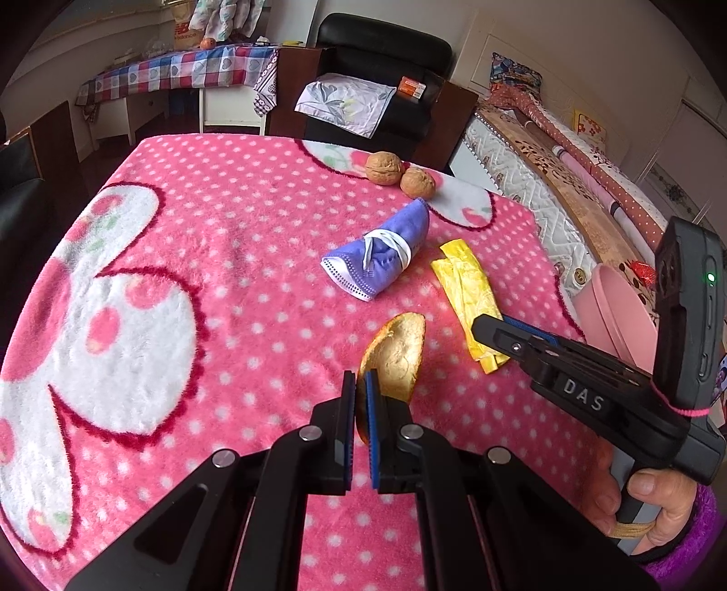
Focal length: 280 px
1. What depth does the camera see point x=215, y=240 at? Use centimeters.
17.7 centimetres
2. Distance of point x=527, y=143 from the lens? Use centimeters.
76.2 centimetres
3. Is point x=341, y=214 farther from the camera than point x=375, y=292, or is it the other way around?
point x=341, y=214
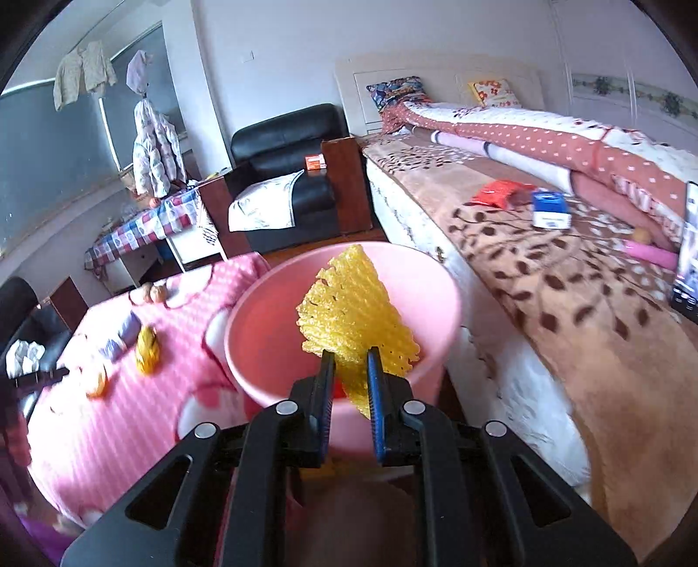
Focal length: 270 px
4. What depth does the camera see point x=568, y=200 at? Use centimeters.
33.4 centimetres
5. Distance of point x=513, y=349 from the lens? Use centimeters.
27.7 centimetres
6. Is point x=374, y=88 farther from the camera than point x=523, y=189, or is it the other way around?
point x=374, y=88
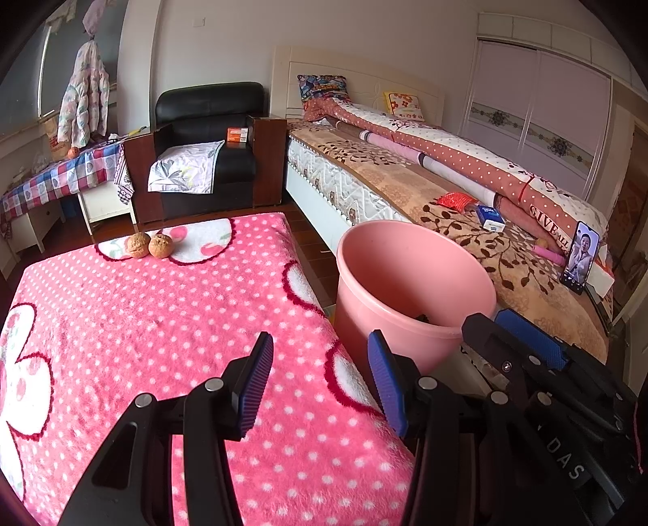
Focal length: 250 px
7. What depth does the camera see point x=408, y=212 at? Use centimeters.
55.5 centimetres
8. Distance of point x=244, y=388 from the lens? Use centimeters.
7.6 centimetres
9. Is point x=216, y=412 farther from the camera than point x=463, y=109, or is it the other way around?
point x=463, y=109
